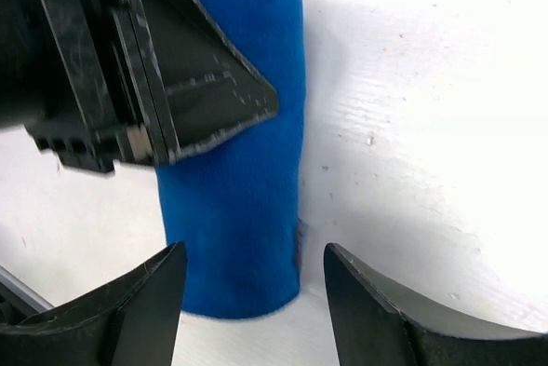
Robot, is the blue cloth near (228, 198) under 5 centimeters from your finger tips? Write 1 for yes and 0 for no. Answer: 1
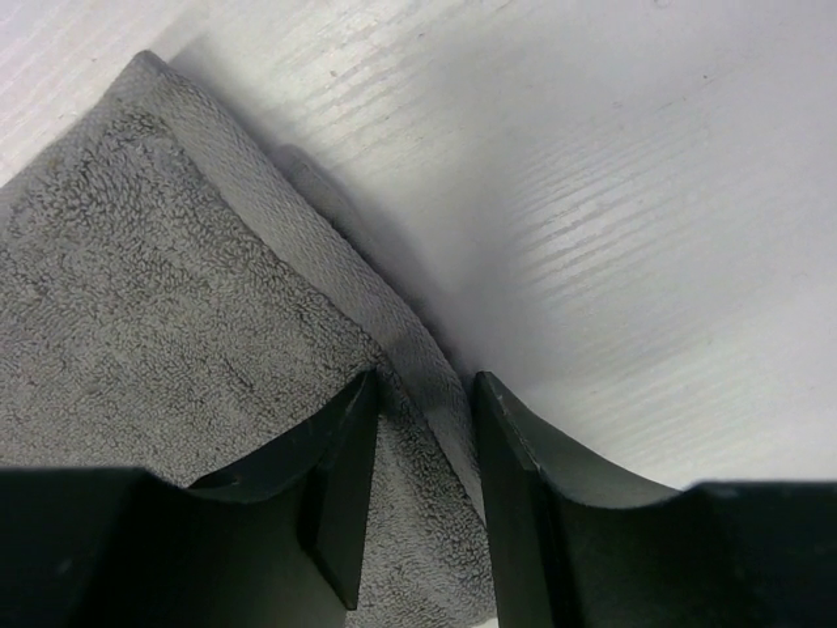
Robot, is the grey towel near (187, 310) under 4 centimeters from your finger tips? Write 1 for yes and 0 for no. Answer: 0
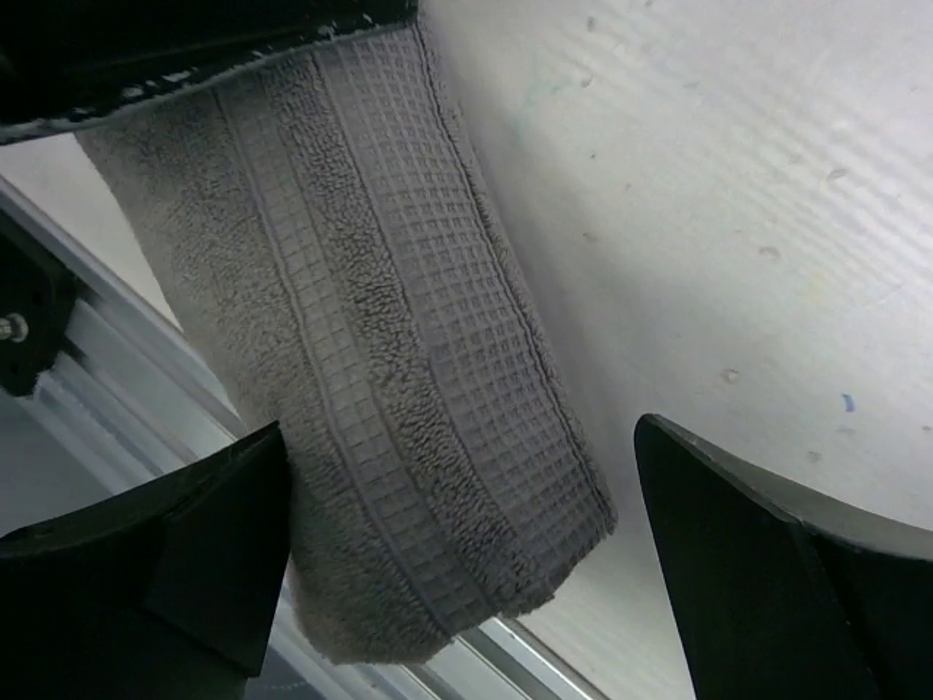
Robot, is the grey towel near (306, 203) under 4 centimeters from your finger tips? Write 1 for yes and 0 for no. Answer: 0
